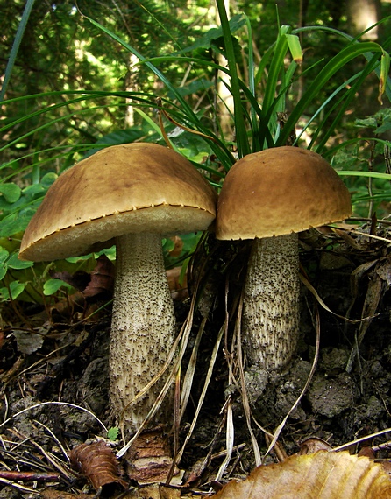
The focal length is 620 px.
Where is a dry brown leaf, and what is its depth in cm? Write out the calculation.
Position in the image: (96, 464)
Edges: (74, 447), (125, 487)
Size in the image = sqrt((125 - 74)^2 + (487 - 447)^2) = 65 px
Physical size ≈ 2.7 cm
Depth = focal length * physical size / size in the image = 620 * 2.7 / 65 = 25.8 cm
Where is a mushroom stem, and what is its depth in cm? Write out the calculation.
Position in the image: (139, 325)
Edges: (132, 432), (145, 234)
Size in the image = sqrt((145 - 132)^2 + (432 - 234)^2) = 198 px
Physical size ≈ 9.5 cm
Depth = focal length * physical size / size in the image = 620 * 9.5 / 198 = 29.7 cm
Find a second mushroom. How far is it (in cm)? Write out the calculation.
Position in the image: (273, 230)
Edges: (263, 367), (286, 146)
Size in the image = sqrt((286 - 263)^2 + (367 - 146)^2) = 222 px
Physical size ≈ 9.6 cm
Depth = focal length * physical size / size in the image = 620 * 9.6 / 222 = 26.8 cm
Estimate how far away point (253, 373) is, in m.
0.294
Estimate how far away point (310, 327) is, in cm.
31.9
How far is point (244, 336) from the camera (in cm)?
30.5
